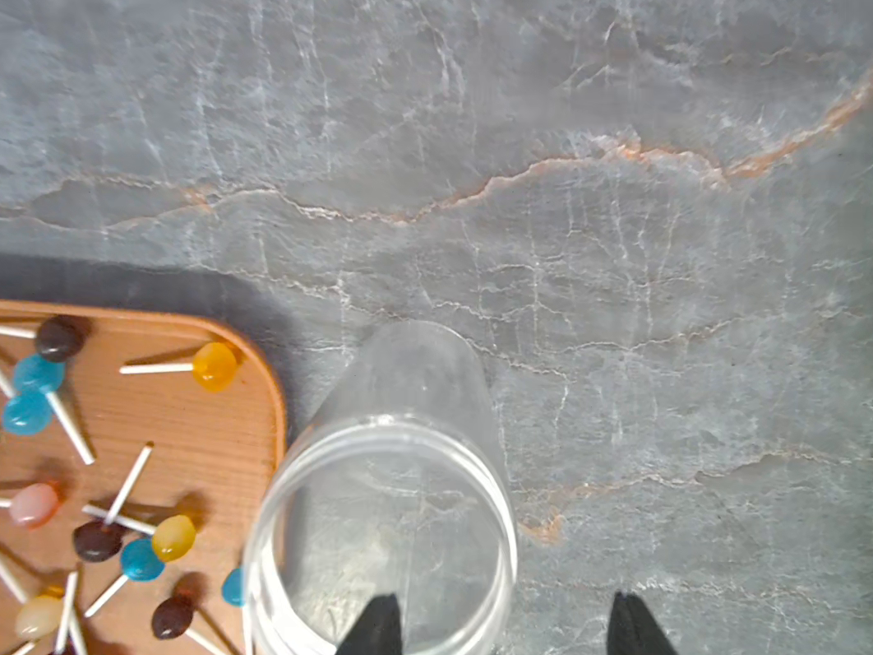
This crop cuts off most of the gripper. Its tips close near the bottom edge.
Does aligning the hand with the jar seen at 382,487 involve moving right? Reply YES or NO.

NO

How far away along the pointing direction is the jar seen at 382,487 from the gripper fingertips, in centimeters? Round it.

Around 11 cm

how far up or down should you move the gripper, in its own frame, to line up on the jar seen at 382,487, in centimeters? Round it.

7 cm down

